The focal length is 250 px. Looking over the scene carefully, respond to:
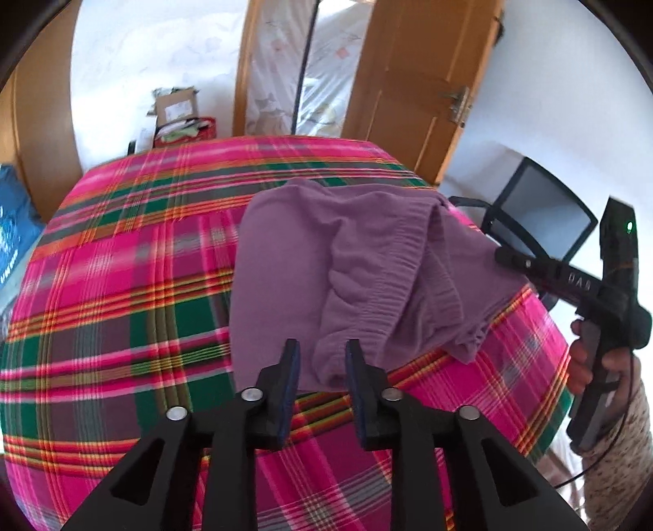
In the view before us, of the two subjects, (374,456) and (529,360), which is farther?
(529,360)

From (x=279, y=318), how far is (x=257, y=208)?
0.471ft

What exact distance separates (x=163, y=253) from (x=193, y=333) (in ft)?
0.425

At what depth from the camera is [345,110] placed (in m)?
1.819

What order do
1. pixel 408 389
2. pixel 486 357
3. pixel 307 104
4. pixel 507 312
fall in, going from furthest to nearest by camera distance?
pixel 307 104
pixel 507 312
pixel 486 357
pixel 408 389

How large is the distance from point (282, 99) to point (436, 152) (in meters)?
1.274

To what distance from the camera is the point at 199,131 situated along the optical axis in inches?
39.39

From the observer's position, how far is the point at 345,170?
1.726ft

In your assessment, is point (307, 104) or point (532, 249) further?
point (307, 104)

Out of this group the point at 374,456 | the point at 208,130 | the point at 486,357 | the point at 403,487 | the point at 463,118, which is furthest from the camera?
the point at 208,130

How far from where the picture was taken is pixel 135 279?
0.786 feet

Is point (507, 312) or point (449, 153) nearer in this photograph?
point (507, 312)

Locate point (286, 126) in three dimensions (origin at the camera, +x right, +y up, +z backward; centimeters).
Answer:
(-31.4, 123.4, -174.1)

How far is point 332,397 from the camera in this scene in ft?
0.671

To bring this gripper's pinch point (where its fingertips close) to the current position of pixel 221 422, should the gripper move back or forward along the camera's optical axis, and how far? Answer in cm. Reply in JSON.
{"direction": "back", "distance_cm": 6.0}

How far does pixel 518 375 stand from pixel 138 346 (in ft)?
1.462

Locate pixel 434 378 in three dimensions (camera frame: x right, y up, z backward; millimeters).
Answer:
(113, -102, -230)

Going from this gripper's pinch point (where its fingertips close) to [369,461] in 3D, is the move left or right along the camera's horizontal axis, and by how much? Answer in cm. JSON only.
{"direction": "right", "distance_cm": 3.7}

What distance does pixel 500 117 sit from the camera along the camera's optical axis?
2.803 feet

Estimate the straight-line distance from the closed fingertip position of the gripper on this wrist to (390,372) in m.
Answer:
0.129

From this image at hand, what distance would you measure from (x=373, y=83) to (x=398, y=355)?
74.50 inches

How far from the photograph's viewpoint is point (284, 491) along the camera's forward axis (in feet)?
0.467

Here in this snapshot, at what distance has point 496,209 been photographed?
1017 millimetres

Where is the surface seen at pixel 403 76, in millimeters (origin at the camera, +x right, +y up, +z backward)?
(465, 1205, -1082)

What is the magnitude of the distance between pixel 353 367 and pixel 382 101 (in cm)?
177.1

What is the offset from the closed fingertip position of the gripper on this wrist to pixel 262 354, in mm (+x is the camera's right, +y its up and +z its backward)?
(-53, -28, -72)

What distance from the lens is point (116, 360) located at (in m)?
0.175
